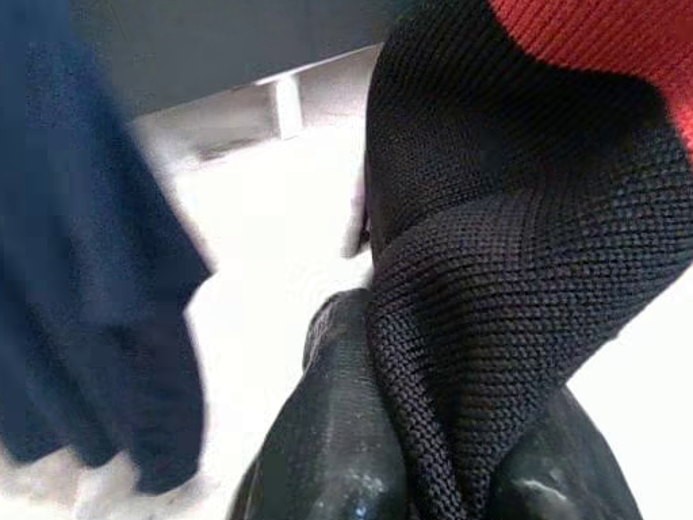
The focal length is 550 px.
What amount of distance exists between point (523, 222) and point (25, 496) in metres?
0.902

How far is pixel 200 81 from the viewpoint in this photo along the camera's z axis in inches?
36.76

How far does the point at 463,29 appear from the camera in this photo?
0.232 feet

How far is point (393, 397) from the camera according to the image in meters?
0.062

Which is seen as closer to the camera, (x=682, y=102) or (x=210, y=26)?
(x=682, y=102)

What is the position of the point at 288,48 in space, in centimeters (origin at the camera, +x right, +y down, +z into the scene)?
(-9.8, -36.8, 96.9)

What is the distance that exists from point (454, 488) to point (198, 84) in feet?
3.165

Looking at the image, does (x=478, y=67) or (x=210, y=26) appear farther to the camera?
(x=210, y=26)

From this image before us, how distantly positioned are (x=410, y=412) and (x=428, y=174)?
0.036 meters

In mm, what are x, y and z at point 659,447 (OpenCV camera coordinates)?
(481, 288, 798)

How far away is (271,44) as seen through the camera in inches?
37.31

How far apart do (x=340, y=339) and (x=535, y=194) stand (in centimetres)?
3.0

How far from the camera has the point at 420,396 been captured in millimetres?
62

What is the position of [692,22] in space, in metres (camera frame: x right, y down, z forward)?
(0.035, -0.024, 0.054)

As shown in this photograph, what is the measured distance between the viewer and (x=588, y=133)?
6.3 centimetres

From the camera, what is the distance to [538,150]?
6.9 cm

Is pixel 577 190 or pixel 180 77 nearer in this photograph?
pixel 577 190

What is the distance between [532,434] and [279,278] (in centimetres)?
94.3

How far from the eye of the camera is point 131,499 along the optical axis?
75.8cm

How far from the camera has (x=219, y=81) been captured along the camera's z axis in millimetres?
951

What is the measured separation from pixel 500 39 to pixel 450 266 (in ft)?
0.096
